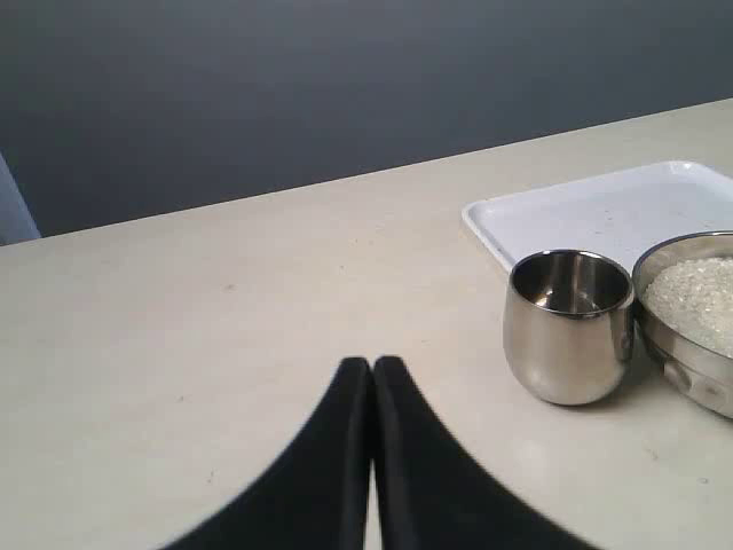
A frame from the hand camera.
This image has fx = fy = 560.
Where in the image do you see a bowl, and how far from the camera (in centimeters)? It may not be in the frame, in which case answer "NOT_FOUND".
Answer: (x=688, y=355), 32 centimeters
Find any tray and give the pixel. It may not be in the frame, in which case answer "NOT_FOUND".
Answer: (x=597, y=213)
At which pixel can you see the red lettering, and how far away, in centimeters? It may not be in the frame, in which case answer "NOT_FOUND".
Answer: NOT_FOUND
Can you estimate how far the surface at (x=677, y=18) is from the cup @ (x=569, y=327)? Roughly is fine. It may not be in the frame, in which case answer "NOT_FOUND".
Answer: Approximately 83 centimeters.
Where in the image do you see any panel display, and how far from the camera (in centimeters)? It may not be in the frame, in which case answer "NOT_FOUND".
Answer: NOT_FOUND
